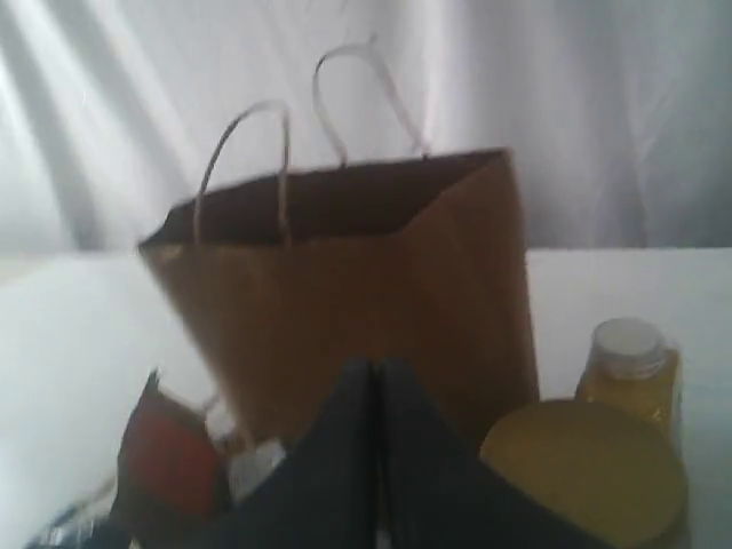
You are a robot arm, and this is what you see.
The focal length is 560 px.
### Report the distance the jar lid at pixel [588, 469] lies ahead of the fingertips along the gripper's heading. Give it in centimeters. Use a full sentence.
Depth-wise, along the approach, the jar lid at pixel [588, 469] lies in front of the fingers by 11.5 centimeters.

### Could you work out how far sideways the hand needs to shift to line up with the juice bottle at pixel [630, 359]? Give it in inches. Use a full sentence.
The lateral offset of the juice bottle at pixel [630, 359] from the gripper fingertips is 6.4 inches to the right.

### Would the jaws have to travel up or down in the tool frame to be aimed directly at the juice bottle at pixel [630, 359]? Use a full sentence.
In gripper coordinates, pointing straight at the juice bottle at pixel [630, 359] requires the gripper to move down.

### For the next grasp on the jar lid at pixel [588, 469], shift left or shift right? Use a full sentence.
In the photo, the jar lid at pixel [588, 469] is found to the right of the gripper.

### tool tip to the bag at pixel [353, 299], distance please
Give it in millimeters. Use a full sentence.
Distance from the claw tips to the bag at pixel [353, 299] is estimated at 226 millimeters.

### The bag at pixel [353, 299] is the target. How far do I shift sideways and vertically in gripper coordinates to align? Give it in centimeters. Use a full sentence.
In the gripper's own frame, pointing the fingers straight at the bag at pixel [353, 299] calls for a shift of 0.4 centimeters to the left and 7.8 centimeters down.

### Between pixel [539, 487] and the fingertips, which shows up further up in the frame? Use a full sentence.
In the frame, the fingertips appear further up.

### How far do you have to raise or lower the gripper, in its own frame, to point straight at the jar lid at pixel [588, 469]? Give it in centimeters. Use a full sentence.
The up/down move of the end effector in its own frame that lines it up with the jar lid at pixel [588, 469] is 12.2 centimeters down.

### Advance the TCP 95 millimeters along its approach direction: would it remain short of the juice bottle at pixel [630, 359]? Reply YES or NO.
YES

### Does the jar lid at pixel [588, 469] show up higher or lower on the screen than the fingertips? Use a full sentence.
In the camera image, the jar lid at pixel [588, 469] appears lower than the fingertips.

